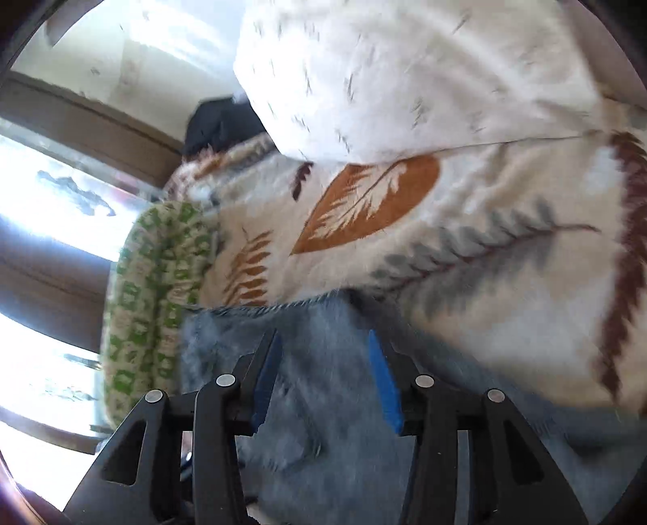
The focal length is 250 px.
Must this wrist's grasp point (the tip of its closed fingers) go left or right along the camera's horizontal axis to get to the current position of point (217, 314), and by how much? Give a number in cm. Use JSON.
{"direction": "left", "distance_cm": 11.0}

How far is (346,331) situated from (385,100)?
18.1 cm

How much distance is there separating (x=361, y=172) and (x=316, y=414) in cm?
23.0

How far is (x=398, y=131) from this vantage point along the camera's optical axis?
0.595ft

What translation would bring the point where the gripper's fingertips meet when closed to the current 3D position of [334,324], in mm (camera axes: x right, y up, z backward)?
(8, -4, -49)

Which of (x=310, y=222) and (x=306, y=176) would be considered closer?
(x=310, y=222)

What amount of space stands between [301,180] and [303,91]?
0.430 ft

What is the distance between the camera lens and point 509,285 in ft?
0.405

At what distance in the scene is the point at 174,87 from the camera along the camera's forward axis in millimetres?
613

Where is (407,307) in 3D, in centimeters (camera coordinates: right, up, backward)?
(6.1, -2.7, -16.8)

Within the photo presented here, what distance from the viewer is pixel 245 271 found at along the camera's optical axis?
0.329 meters

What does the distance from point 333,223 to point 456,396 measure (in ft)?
0.671

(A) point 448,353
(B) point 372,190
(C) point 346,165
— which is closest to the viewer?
(A) point 448,353

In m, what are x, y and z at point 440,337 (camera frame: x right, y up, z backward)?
(0.078, -0.045, -0.145)

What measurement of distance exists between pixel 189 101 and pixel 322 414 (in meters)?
1.067

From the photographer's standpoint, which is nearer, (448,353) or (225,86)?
(448,353)

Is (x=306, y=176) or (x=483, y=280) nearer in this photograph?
(x=483, y=280)

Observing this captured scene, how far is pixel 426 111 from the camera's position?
15.5cm

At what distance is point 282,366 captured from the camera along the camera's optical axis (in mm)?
196

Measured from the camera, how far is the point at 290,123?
0.240 meters

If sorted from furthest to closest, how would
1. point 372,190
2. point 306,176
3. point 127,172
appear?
point 127,172 → point 306,176 → point 372,190

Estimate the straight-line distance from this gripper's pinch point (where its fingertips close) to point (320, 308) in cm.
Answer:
6.6

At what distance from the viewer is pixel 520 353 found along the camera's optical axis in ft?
0.345

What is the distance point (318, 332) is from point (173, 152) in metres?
1.115

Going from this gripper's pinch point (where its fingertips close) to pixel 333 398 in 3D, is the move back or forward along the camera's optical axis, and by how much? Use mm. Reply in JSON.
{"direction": "forward", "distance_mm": 34}

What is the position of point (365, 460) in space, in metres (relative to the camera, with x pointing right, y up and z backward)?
(0.032, -0.137, -0.137)

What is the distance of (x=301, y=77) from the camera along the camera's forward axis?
18.2 centimetres
